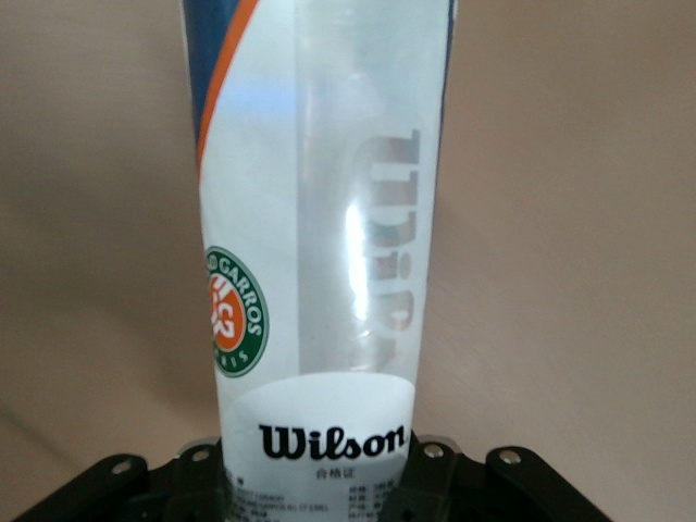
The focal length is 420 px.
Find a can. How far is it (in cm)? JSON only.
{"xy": [322, 228], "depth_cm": 9.5}
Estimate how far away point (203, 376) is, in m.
0.239
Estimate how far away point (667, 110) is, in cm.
27.2
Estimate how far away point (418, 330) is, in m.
0.115
